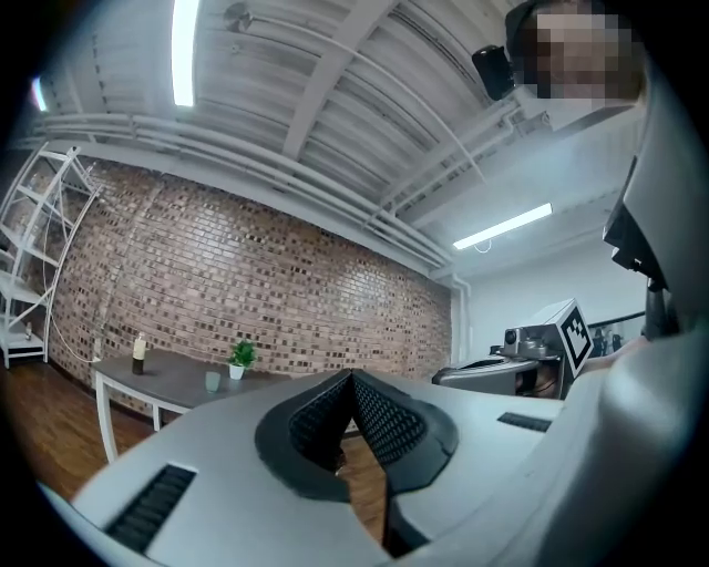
Question: Under 120 centimetres from the camera, point 429,374? Yes or no?
Answer: no

Question: Under 100 centimetres from the camera, point 397,175? Yes or no?
Answer: no

Question: Under 310 centimetres from the camera, point 244,229? Yes or no?
Answer: yes

